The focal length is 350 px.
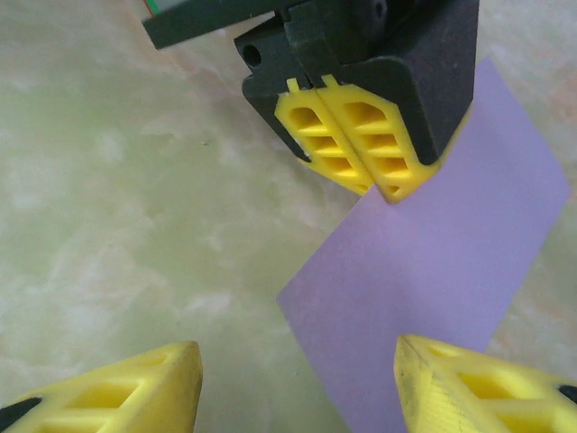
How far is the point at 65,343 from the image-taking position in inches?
4.62

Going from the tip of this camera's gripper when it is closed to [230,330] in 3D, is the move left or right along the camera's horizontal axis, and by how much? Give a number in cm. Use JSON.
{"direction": "left", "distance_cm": 2.5}

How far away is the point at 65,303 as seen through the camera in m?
0.122

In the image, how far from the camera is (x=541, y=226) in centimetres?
19.7

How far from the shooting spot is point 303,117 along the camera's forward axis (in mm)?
110

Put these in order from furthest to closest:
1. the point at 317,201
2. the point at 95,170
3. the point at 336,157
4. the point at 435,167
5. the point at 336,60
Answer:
1. the point at 317,201
2. the point at 95,170
3. the point at 336,157
4. the point at 435,167
5. the point at 336,60

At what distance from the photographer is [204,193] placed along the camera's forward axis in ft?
0.507

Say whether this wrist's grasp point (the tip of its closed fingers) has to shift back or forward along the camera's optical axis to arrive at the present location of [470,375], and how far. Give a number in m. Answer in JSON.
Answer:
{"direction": "back", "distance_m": 0.023}

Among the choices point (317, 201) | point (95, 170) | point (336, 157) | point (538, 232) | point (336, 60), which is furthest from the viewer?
point (538, 232)

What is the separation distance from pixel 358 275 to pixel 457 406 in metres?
0.070

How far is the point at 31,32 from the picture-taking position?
6.33 inches

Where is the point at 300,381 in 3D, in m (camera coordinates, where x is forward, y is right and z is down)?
(0.135, 0.004, 0.063)

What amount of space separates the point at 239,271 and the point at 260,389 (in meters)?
0.046

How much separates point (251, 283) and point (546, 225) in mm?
174

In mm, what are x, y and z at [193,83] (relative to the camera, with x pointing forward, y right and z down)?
(176, -49, -67)

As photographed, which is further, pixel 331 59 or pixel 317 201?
pixel 317 201

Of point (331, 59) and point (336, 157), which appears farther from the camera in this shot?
point (336, 157)

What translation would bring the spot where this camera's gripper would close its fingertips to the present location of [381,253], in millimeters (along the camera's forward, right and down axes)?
(42, 33, -23)

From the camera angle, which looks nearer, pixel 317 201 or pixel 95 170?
pixel 95 170

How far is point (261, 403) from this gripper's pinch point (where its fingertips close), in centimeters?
4.9

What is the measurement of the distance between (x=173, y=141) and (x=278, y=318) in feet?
0.301

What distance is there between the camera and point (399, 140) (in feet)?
0.314

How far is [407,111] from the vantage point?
0.085m

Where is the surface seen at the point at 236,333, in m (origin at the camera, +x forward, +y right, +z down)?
(0.136, -0.021, 0.045)

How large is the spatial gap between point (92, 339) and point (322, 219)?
0.341ft

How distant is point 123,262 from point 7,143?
0.221 feet

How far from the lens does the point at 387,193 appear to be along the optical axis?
0.126m
